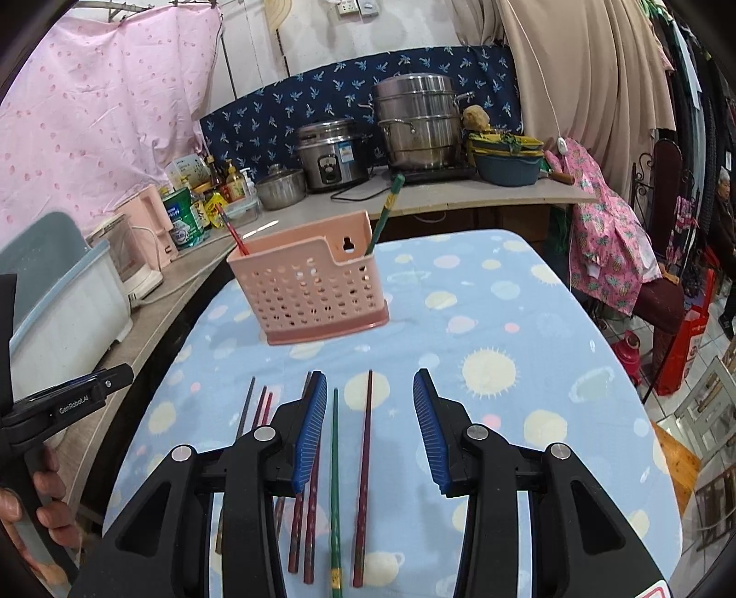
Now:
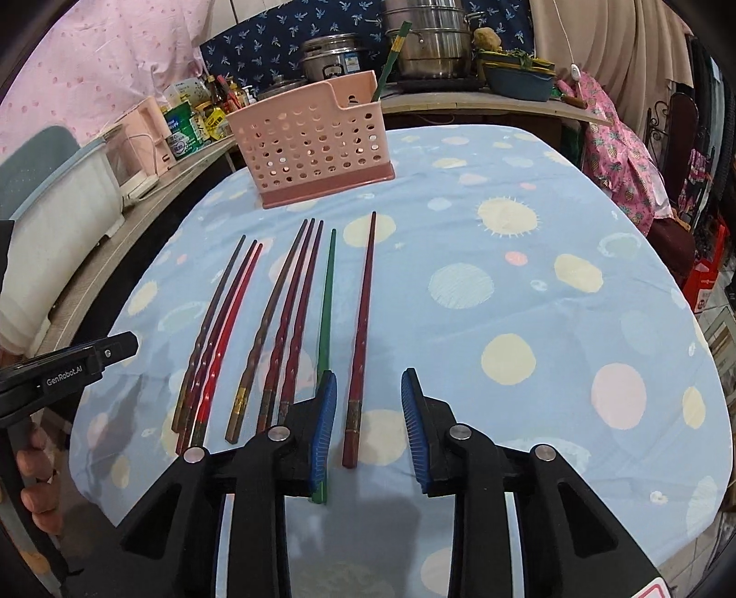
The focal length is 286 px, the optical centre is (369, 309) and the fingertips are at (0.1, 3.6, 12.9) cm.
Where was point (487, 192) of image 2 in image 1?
[473, 342]
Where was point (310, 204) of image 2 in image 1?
[313, 351]
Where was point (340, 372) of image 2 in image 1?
[348, 525]
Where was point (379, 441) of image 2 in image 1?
[379, 572]
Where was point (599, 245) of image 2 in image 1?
[571, 391]
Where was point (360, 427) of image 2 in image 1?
[364, 564]
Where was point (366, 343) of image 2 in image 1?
[366, 507]
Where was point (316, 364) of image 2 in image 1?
[329, 518]
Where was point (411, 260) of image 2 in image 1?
[403, 428]
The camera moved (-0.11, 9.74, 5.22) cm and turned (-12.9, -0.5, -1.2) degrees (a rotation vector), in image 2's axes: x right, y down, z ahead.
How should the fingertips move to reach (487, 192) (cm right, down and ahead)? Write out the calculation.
Same point in image 1: (473, 342)
Lens distortion: too large to triangulate
Depth by eye ≈ 27.9 cm
Right of the camera ≈ 13.1 cm
Down from the camera ≈ -13.0 cm
From the fingertips = (right, down, depth) - fingertips = (13.1, -13.0, 27.9) - (0.1, 3.6, 12.9) = (13.0, -16.6, 15.0) cm
Would closing now pinch that exact spot? no
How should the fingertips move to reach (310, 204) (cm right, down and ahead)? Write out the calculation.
Same point in image 1: (313, 351)
Lens distortion: too large to triangulate
Depth by eye ≈ 32.8 cm
Right of the camera ≈ -7.2 cm
Down from the camera ≈ -12.8 cm
From the fingertips = (right, down, depth) - fingertips = (-7.2, -12.8, 32.8) - (0.1, 3.6, 12.9) = (-7.3, -16.4, 19.9) cm
Would closing now pinch that exact spot? no
